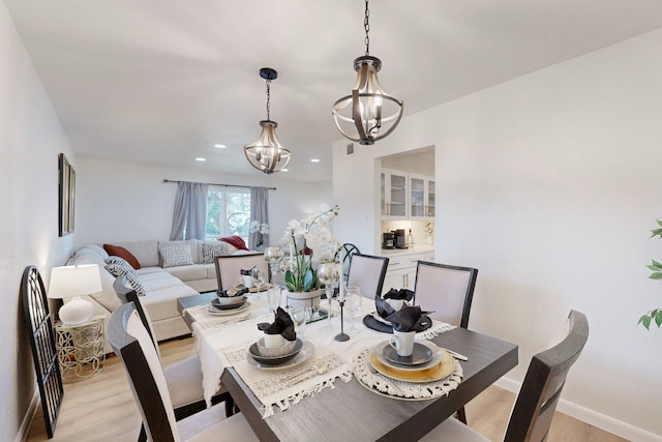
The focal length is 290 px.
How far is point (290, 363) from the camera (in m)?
1.124
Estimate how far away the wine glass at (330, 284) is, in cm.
151.3
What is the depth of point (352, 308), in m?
1.456
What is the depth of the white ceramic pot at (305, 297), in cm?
160.0
